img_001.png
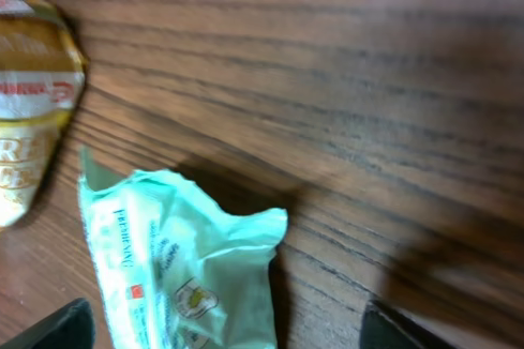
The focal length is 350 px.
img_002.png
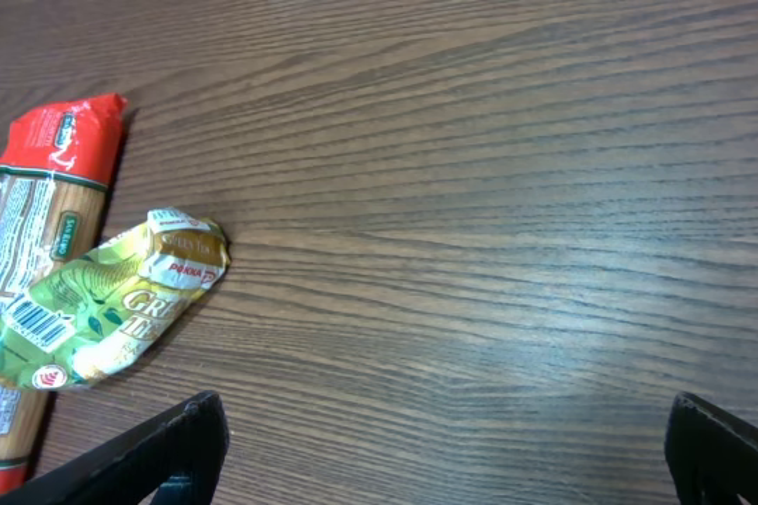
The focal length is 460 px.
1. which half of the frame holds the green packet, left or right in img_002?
left
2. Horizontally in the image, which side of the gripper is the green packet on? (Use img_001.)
left
